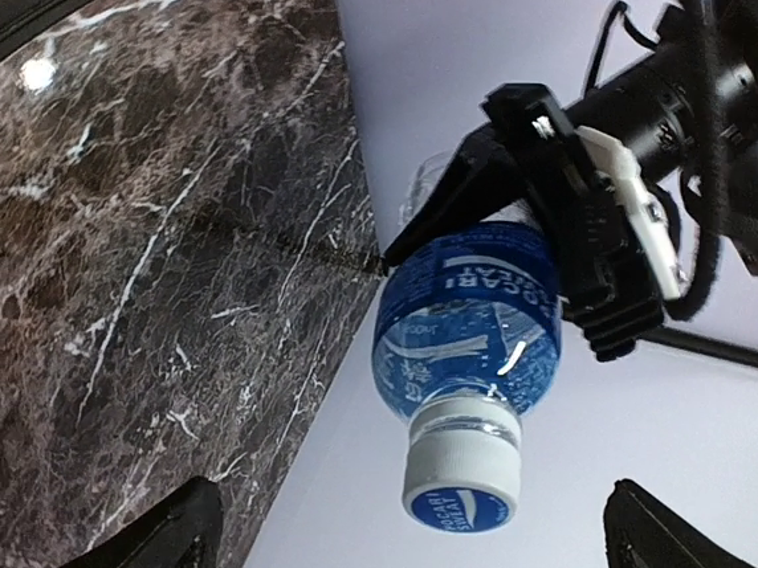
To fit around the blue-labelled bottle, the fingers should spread 57 millimetres.
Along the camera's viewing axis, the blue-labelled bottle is 125 millimetres out.
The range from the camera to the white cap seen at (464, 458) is 100 millimetres.
